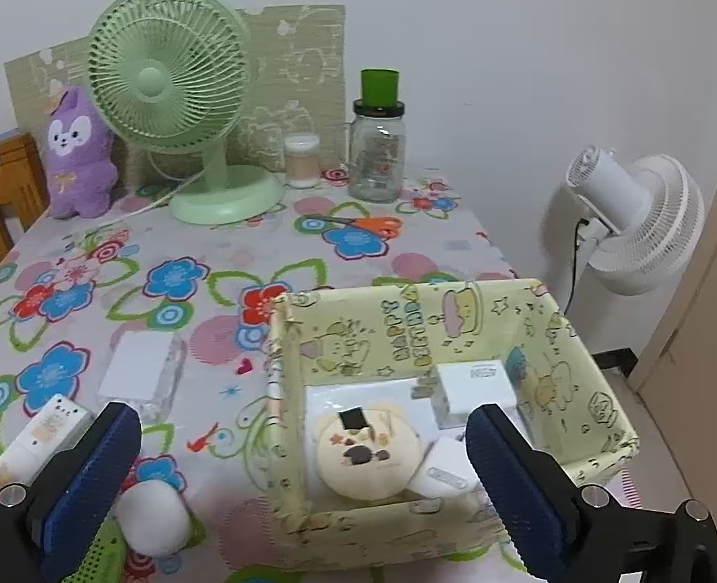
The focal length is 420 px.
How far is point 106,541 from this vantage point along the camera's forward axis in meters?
0.197

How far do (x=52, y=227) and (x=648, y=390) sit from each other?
1.696 metres

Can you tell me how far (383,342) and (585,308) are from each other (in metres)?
1.039

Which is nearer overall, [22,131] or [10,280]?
[10,280]

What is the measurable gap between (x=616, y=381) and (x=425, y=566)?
4.560 feet

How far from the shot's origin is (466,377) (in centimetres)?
29.6

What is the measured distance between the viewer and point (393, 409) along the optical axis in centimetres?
29.5

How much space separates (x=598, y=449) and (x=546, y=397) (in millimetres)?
63

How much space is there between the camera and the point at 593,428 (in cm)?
21.4

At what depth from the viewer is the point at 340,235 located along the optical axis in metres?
0.516

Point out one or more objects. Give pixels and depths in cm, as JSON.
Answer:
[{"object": "white charger", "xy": [474, 387], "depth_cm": 29.0}, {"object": "white floor fan", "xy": [636, 222], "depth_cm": 62.1}, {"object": "yellow patterned box", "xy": [441, 532], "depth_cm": 16.2}]

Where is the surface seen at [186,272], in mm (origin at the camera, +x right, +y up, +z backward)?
(-194, 22, -442)

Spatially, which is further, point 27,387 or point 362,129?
point 362,129

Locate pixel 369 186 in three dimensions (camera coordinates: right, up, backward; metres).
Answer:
(0.018, 0.148, -0.574)

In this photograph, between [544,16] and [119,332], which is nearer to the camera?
[119,332]

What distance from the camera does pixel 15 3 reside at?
380mm

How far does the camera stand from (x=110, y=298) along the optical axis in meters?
0.401

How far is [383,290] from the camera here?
0.274 meters
